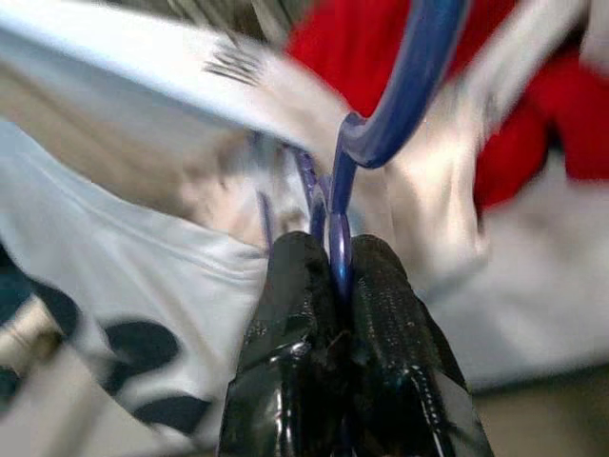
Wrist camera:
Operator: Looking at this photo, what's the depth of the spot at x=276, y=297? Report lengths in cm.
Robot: About 6.9 cm.
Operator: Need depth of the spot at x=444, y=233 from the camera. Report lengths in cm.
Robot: About 23.4 cm.
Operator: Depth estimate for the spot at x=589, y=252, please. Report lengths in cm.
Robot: About 19.9 cm.
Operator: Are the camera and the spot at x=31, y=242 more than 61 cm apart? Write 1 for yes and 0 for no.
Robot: 0
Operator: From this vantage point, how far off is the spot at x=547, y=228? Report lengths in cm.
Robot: About 22.2 cm.
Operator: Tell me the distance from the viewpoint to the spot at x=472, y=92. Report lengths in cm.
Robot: About 23.2 cm.
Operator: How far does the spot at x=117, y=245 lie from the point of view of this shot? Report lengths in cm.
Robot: About 24.8 cm.
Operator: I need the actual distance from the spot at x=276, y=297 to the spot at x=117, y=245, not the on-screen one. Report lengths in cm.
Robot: About 21.2 cm.
